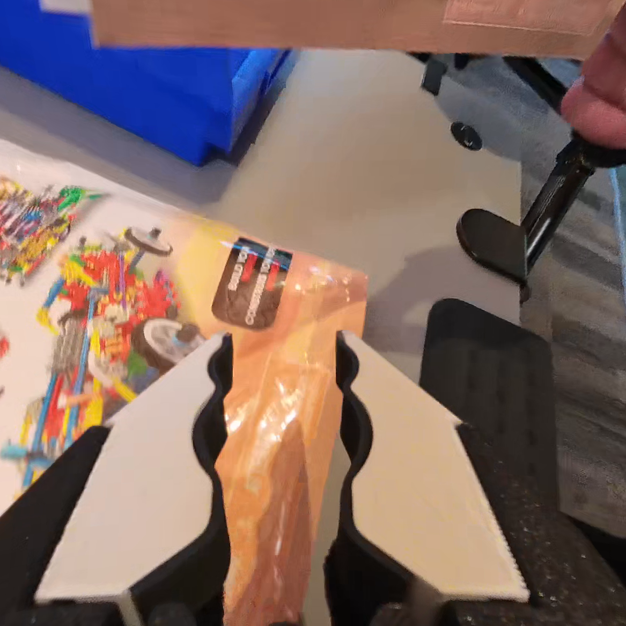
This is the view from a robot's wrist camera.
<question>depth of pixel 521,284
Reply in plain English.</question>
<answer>It's 15.0 inches away.</answer>
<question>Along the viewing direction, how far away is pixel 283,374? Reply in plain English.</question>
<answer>7.9 inches or so.</answer>
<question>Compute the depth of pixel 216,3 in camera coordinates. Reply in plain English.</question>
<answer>The depth is 3.9 inches.</answer>
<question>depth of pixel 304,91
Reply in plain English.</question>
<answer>Its depth is about 15.6 inches.</answer>
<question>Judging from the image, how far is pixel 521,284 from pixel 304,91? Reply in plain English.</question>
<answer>Around 9.5 inches, point to point.</answer>
